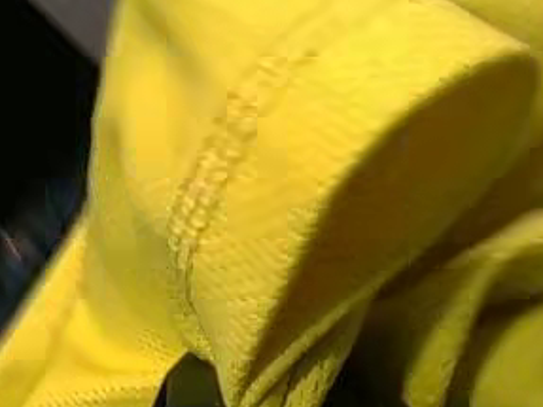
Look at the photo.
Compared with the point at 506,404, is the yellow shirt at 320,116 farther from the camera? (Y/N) N
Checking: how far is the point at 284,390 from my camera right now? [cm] Estimated at 7.9 cm.
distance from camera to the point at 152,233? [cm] Roughly 8.7 cm from the viewpoint.
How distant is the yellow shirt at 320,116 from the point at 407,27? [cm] Somewhere around 1.0 cm.
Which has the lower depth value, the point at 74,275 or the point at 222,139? Pretty sure it's the point at 222,139.
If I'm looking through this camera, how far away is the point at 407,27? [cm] I'd say 6.9 cm.
